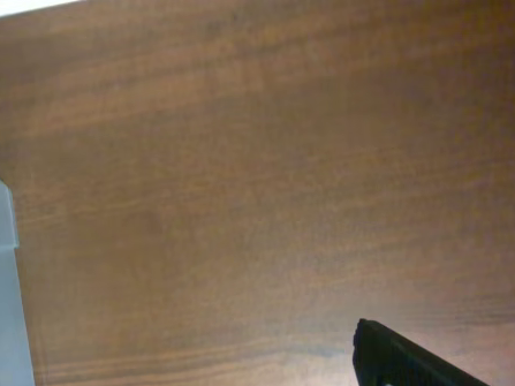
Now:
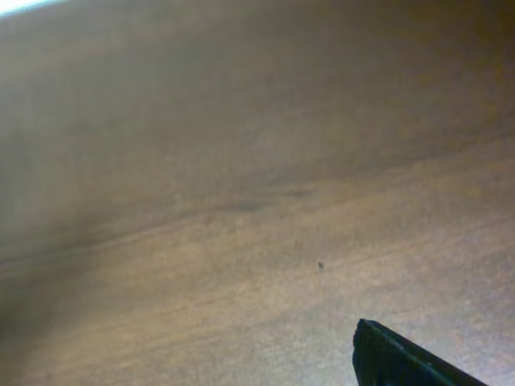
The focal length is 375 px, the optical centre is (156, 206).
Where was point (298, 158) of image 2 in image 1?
[384, 299]
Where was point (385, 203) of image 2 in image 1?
[462, 366]
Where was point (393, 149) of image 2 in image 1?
[486, 302]
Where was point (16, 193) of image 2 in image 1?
[80, 298]
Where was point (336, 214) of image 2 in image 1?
hidden
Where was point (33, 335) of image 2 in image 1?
out of view
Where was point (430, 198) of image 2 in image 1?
[509, 368]
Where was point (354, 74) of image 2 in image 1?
[466, 191]
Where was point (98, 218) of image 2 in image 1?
[169, 343]
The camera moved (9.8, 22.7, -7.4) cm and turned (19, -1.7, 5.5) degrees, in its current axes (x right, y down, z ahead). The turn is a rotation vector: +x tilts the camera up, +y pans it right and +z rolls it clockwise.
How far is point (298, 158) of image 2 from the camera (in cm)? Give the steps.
Match in image 1: (384, 299)
Lens distortion: small
Without the rotation = (384, 299) rotated by (-19, 1.7, -5.5) degrees = (450, 424)
Shift in y = 424 - 158 = 266 px
Pixels from centre = 424 - 206 = 218 px
Depth = (focal length * move down - pixels from centre * move ahead) / shift = (375 * 22.7 - 218 * (-7.4)) / 266 = (8512.5 - (-1613.2)) / 266 = 10125.7 / 266 = 38.1 cm
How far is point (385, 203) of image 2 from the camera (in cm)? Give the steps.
Match in image 1: (462, 366)
Lens distortion: small
Without the rotation = (462, 366) rotated by (-19, 1.7, -5.5) degrees = (578, 510)
Shift in y = 510 - 203 = 307 px
Pixels from centre = 510 - 206 = 304 px
Depth = (focal length * move down - pixels from centre * move ahead) / shift = (375 * 22.7 - 304 * (-7.4)) / 307 = (8512.5 - (-2249.6)) / 307 = 10762.1 / 307 = 35.1 cm
